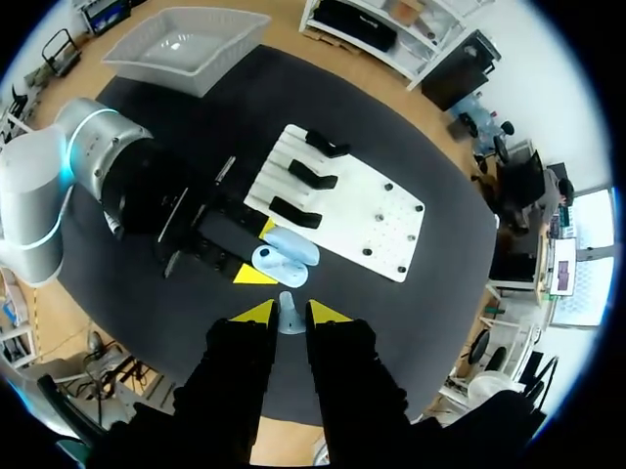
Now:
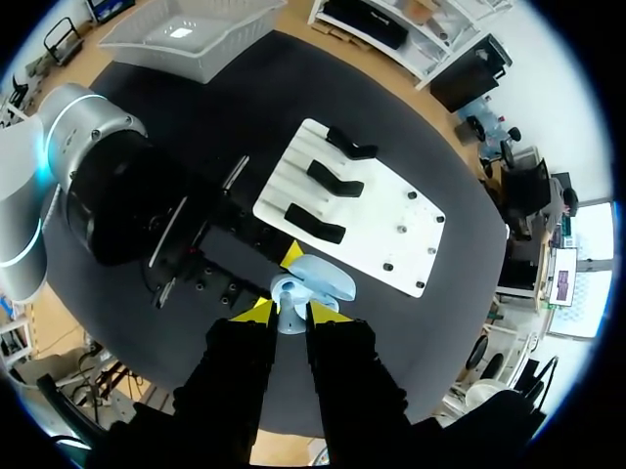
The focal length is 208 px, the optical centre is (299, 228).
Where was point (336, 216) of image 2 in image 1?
[316, 207]
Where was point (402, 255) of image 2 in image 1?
[381, 241]
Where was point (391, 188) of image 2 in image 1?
[367, 180]
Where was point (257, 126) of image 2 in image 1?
[246, 133]
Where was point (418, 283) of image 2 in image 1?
[399, 268]
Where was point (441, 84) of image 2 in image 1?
[432, 83]
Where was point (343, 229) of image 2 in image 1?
[320, 216]
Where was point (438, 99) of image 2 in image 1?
[430, 98]
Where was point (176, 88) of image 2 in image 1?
[175, 101]
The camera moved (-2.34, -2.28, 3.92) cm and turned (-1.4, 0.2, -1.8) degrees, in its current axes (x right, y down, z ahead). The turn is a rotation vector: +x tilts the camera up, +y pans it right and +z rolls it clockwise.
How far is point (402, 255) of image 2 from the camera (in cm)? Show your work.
Match in image 1: (381, 241)
Lens distortion: too large to triangulate
Estimated depth ~ 28.6 cm
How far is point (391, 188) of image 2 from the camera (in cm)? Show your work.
Match in image 1: (367, 180)
Lens distortion: too large to triangulate
Estimated depth ~ 28.8 cm
